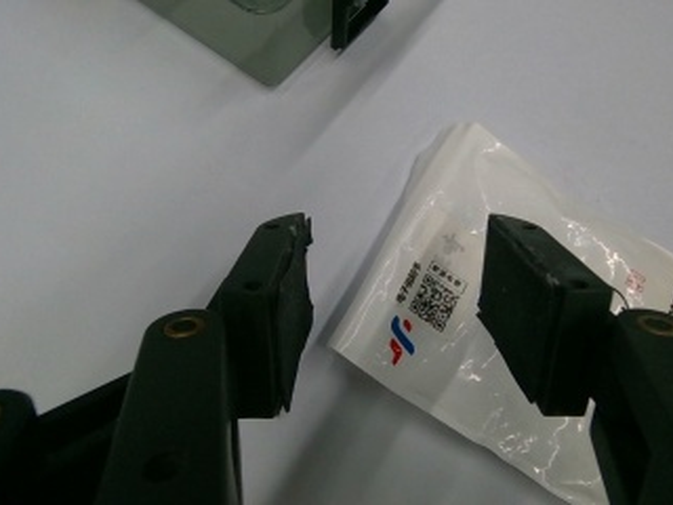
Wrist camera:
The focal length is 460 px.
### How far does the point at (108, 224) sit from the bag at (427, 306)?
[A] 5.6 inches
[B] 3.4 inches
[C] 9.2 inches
B

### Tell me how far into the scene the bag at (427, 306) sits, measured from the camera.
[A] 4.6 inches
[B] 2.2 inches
A

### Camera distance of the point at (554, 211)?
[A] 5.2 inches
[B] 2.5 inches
A

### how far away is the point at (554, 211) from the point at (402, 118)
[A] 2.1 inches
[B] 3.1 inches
A

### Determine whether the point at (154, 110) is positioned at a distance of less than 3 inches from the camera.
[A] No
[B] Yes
A

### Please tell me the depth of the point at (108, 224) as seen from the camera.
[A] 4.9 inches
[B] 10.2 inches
A

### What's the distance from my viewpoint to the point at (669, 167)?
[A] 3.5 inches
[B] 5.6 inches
B

